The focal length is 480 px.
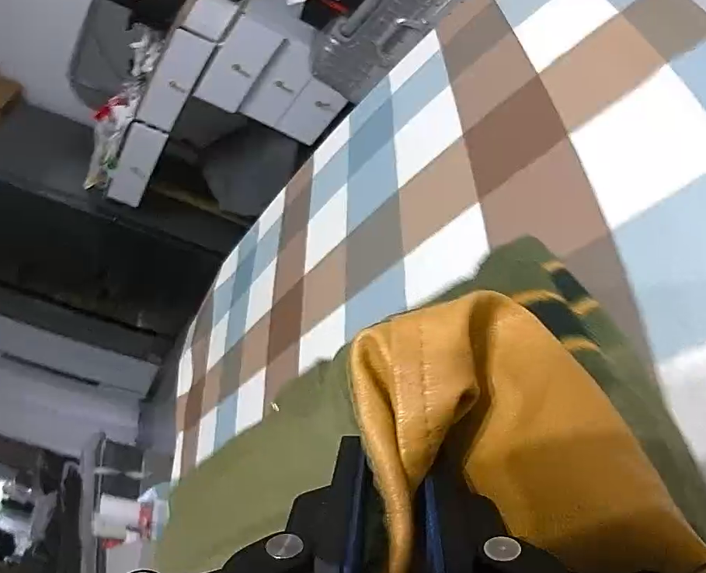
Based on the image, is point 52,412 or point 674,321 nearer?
point 674,321

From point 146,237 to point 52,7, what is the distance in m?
1.073

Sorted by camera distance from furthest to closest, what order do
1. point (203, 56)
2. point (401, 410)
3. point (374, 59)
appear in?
point (203, 56) > point (374, 59) > point (401, 410)

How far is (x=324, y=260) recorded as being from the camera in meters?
0.389

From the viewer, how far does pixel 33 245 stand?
1825 mm

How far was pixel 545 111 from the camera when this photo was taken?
0.233 m

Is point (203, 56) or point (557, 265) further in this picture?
point (203, 56)

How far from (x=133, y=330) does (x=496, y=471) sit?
2688 mm

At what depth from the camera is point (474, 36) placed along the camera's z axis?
12.74 inches

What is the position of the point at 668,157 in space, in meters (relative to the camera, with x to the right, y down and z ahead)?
(0.127, -0.056, 0.162)

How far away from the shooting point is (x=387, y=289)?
11.70 inches

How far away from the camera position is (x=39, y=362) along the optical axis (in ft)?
8.607

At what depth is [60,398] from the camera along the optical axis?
107.61 inches

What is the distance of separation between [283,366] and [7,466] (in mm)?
4091

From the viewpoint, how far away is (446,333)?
12.3 cm

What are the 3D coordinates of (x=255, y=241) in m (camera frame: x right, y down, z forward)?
(-0.118, -0.054, 0.573)

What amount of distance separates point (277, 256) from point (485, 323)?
1.225 ft
